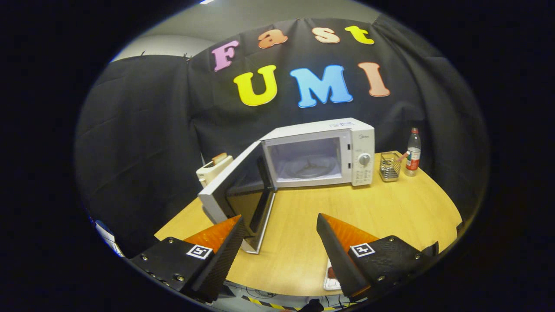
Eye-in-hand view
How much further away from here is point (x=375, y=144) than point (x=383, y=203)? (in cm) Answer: 39.7
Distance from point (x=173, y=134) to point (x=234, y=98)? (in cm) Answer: 52.5
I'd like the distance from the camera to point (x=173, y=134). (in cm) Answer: 76.3
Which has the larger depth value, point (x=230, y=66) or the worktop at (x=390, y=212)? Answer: point (x=230, y=66)
